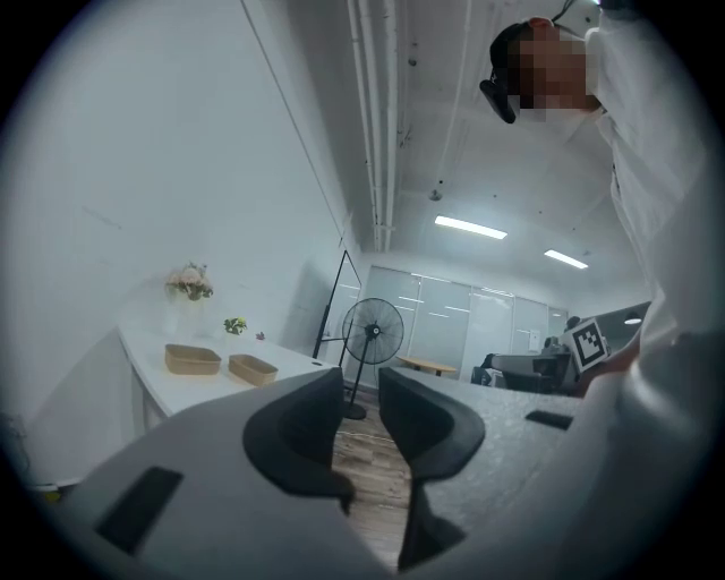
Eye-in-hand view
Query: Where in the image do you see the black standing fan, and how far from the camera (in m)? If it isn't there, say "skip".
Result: (373, 332), 2.1 m
